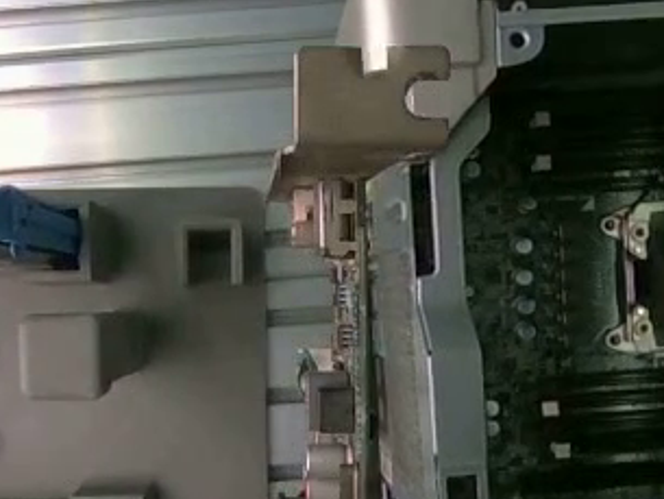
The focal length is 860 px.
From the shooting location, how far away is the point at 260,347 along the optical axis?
16.87 inches

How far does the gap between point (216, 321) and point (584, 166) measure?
194 mm

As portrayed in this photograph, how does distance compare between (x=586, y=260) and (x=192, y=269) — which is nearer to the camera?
(x=192, y=269)

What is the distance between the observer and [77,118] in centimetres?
43.5

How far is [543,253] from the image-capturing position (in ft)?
1.387

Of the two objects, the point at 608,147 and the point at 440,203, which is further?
the point at 608,147

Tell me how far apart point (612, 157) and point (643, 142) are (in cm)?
1.7

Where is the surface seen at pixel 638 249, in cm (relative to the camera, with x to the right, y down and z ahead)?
(14.8, 0.1, 42.4)

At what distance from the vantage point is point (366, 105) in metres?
0.133

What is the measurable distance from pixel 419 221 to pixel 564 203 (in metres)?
0.162

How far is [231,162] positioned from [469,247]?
12.5 cm

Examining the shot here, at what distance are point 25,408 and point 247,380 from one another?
113 millimetres

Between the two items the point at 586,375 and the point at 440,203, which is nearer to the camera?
the point at 440,203

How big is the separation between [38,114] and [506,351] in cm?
26.1

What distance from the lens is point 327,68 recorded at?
0.133m

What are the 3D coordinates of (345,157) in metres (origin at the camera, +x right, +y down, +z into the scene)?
(0.002, -0.014, 0.140)

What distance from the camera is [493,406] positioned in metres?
0.411

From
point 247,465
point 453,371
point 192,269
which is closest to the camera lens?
point 453,371

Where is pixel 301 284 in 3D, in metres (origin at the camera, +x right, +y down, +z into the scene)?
(-0.016, 0.018, 0.436)

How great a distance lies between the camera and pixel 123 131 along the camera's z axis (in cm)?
43.6

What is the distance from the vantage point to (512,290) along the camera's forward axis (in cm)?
42.1

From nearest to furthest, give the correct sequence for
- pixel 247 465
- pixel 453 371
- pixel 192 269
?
pixel 453 371, pixel 192 269, pixel 247 465

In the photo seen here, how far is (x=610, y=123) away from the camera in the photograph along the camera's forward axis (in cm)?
42.7
